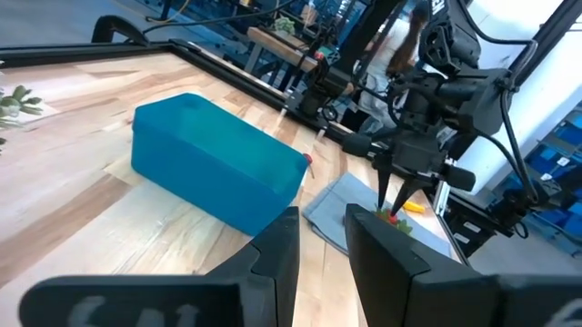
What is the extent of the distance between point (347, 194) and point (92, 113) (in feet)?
1.297

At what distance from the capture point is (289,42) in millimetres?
2030

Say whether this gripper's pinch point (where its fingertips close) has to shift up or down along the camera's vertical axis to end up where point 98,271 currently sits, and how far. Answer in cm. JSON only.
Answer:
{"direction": "down", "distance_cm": 5.8}

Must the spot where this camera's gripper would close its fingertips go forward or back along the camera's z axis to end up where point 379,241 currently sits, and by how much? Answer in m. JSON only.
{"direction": "back", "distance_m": 0.035}

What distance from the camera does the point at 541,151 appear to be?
4094 mm

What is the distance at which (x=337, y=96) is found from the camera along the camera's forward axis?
2.347 feet

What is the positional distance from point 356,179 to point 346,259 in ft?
0.806

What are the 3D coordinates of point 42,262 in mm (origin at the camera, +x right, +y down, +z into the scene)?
(-173, 66, 200)

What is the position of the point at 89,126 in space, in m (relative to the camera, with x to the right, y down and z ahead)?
(-0.239, -0.046, 0.340)

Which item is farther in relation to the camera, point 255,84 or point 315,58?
point 315,58

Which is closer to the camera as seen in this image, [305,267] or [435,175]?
[305,267]

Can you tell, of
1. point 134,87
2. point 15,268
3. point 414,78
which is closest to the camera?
point 15,268

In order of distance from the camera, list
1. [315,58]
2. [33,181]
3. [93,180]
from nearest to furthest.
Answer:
[33,181]
[93,180]
[315,58]

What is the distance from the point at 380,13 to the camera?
597mm

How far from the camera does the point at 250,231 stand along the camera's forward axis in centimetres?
31.7

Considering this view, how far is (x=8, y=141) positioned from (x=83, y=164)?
0.203ft

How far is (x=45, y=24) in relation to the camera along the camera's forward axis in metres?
2.315

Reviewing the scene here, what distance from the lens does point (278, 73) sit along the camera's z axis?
302.9 centimetres

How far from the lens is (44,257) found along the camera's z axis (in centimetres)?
20.3

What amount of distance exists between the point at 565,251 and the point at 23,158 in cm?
587.8

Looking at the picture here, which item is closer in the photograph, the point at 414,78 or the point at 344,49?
the point at 414,78

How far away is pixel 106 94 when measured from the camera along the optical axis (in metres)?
0.415

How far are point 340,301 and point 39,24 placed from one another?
3082 mm

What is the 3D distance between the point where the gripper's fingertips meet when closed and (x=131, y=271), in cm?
18.8

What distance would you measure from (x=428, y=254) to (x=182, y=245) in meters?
0.246

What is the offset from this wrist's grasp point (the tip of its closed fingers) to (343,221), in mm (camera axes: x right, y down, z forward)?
(63, 62, 327)

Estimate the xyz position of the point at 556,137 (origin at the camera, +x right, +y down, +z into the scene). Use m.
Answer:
(3.582, -0.393, 3.966)
